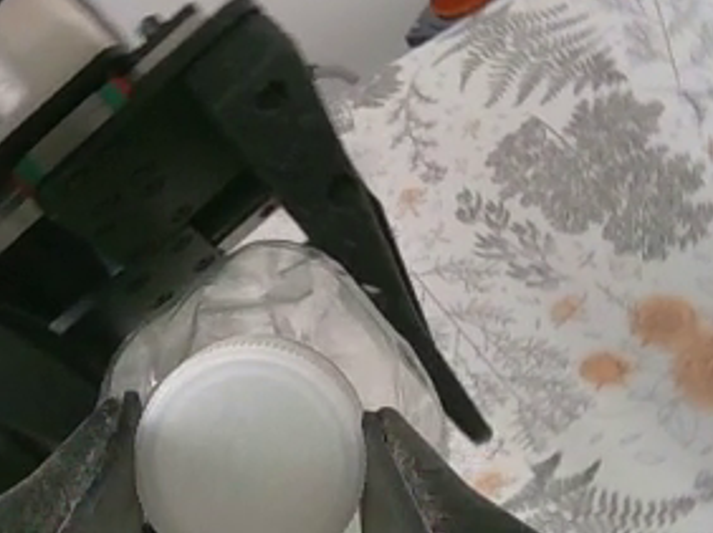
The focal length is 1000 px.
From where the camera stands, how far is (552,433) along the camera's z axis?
0.488 meters

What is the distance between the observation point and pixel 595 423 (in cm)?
48.3

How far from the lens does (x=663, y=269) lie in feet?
1.735

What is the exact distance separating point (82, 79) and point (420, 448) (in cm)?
11.6

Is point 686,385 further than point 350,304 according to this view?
Yes

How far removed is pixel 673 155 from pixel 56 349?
0.449 metres

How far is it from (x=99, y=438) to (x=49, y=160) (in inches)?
3.74

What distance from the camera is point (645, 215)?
557 mm

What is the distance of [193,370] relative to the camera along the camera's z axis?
0.137m

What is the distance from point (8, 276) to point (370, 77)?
55.6cm

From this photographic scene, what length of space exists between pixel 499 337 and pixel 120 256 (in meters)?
0.339

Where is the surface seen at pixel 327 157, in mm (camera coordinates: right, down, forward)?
(-7, -23, 217)

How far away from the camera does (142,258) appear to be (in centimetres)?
23.8

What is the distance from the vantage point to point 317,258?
19.5cm

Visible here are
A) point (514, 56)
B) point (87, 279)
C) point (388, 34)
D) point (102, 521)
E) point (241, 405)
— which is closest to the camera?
point (102, 521)

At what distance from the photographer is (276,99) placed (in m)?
0.204

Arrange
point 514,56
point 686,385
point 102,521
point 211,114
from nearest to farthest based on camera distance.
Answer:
point 102,521 < point 211,114 < point 686,385 < point 514,56

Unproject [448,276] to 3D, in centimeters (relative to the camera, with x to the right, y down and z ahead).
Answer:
(5.2, 0.6, 58.3)

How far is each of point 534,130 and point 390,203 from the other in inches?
3.96

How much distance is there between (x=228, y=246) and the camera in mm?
266

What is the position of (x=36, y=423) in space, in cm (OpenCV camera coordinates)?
(-7.1, 3.5, 21.4)

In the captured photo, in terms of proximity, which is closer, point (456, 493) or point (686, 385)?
point (456, 493)

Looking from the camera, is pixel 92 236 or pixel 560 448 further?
pixel 560 448
